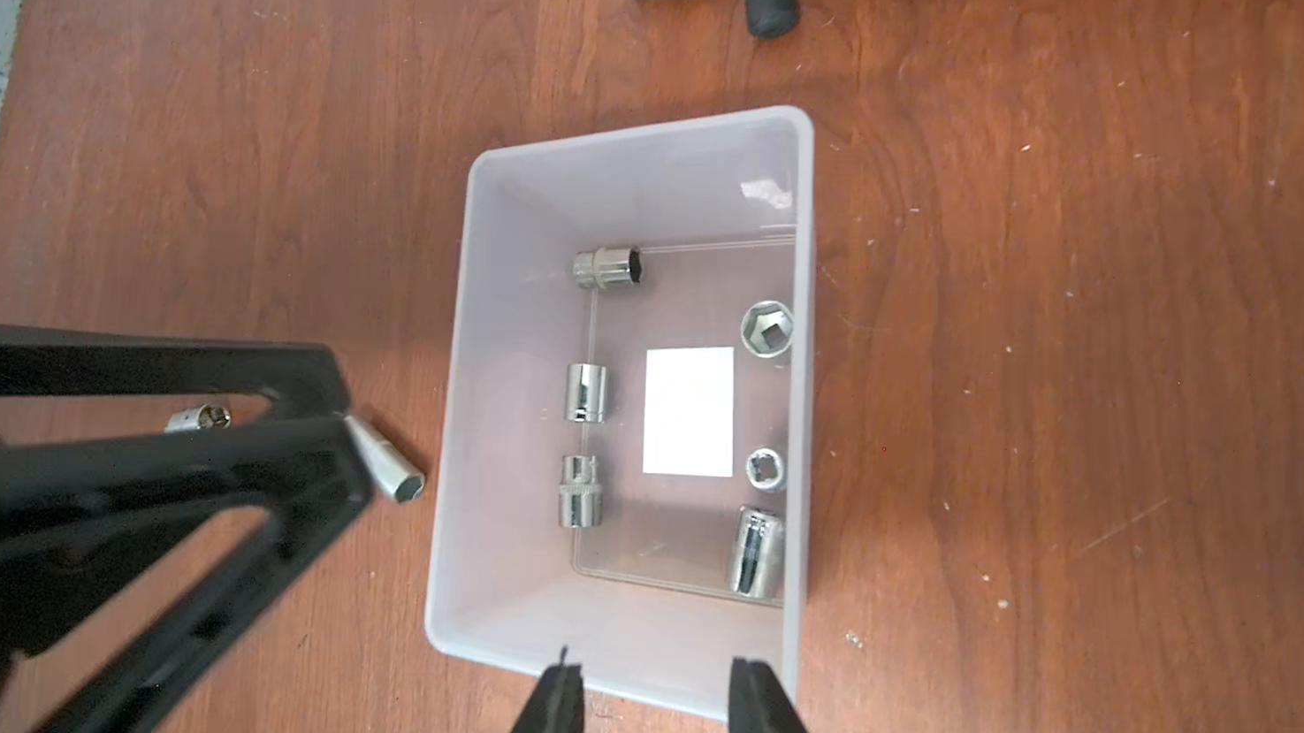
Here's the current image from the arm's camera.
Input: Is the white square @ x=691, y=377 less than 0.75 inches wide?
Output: No.
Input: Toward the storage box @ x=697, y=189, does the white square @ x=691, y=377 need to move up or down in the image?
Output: Up.
